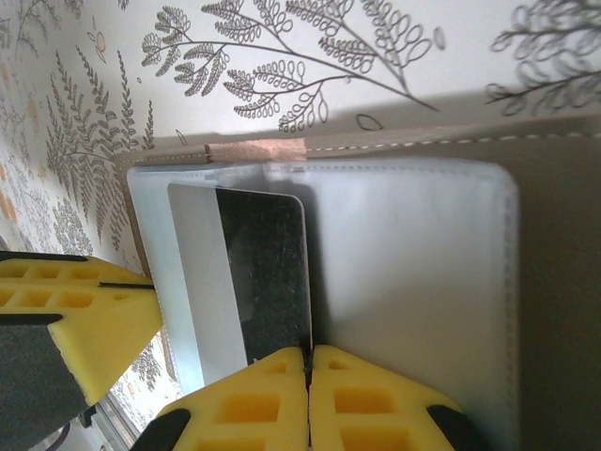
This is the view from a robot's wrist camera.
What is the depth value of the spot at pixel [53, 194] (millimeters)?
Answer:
252 millimeters
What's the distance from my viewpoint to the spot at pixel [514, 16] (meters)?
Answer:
0.056 meters
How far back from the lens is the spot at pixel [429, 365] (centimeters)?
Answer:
7.3 centimeters
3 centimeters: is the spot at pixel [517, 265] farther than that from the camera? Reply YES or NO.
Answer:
YES
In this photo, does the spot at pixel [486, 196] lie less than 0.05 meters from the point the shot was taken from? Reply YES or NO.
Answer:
NO
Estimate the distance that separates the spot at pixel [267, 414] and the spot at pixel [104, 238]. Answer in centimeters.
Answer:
17.1 centimeters
